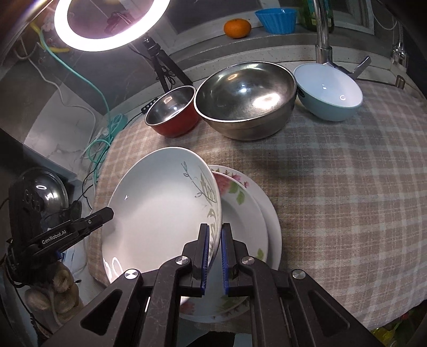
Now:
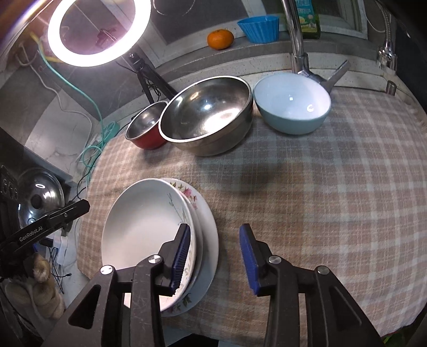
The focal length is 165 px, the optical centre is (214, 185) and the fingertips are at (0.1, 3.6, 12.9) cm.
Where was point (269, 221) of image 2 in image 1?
[321, 204]
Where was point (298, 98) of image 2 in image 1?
[330, 88]
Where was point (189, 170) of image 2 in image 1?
[229, 156]
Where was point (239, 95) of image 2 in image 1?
[274, 81]
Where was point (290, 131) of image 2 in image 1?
[331, 118]
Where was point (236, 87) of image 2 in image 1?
[270, 73]
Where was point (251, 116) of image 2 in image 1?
[294, 102]
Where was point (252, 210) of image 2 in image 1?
[303, 194]
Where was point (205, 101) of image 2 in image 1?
[241, 84]
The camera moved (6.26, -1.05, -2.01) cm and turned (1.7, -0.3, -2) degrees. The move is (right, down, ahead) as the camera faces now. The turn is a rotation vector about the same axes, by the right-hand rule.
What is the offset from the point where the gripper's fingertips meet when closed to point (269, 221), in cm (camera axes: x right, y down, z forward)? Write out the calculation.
In image 1: (321, 204)
Lens distortion: too large to triangulate
Depth by eye ≈ 18.7 cm
Right of the camera ≈ 6.6 cm
Down from the camera ≈ 4.3 cm
Offset = (right, down, depth) - fingertips = (6.6, 4.3, 18.7) - (0.1, 3.6, 12.9) = (6.5, 0.7, 5.8) cm
Would the fingertips close on that exact spot? no
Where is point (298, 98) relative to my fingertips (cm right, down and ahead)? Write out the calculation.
In image 1: (330, 88)
Lens distortion: too large to triangulate
Depth by eye ≈ 20.0 cm
Right of the camera ≈ 12.6 cm
Down from the camera ≈ -13.0 cm
Offset = (right, down, depth) - fingertips = (12.6, -13.0, 20.0) - (0.1, 3.6, 12.9) = (12.5, -16.6, 7.1) cm
Would the fingertips close on that exact spot? no
